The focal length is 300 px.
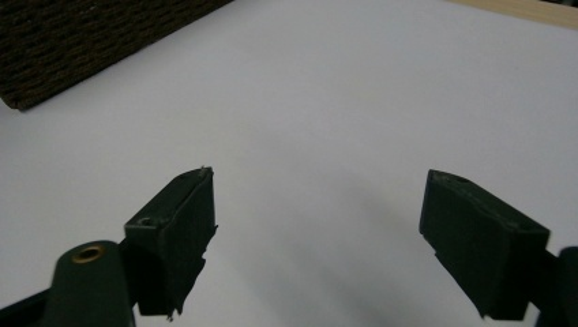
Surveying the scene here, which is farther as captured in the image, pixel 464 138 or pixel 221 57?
pixel 221 57

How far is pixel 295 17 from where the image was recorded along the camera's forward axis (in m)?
0.375

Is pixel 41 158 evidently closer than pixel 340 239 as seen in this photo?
No

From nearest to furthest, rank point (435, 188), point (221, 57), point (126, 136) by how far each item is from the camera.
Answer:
1. point (435, 188)
2. point (126, 136)
3. point (221, 57)

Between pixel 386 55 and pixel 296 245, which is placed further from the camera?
pixel 386 55

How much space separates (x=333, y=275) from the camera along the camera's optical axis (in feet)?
0.585

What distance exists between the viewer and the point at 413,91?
10.57 inches

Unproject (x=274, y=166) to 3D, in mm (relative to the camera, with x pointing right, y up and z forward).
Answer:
(-11, -3, 233)

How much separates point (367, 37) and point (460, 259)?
30.4 cm

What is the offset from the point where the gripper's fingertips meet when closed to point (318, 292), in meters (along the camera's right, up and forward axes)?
(0.009, -0.069, 0.061)

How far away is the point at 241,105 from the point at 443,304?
8.69 inches

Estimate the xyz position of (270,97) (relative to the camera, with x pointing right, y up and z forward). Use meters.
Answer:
(-0.017, 0.063, 0.284)

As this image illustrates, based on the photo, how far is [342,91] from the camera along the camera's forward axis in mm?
278

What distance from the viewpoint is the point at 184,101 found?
0.968 ft

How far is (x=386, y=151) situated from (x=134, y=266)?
20.0 cm

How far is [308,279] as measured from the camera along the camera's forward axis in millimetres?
179

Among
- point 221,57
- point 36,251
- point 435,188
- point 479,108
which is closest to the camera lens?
point 435,188

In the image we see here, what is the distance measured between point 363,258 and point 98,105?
298 millimetres

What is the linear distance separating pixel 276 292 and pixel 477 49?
0.299 metres

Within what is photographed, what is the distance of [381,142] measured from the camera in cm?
23.7

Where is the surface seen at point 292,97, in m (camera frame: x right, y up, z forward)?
(0.004, 0.062, 0.280)

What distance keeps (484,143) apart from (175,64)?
316 mm

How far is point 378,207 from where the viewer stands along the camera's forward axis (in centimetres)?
20.2

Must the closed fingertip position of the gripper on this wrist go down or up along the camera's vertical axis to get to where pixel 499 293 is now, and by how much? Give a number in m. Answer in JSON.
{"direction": "down", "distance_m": 0.023}

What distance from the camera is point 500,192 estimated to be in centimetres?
20.0

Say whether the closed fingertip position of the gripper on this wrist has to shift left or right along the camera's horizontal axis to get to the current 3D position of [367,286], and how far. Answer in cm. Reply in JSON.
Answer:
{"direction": "right", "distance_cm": 3.7}

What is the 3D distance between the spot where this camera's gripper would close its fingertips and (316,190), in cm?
10.5
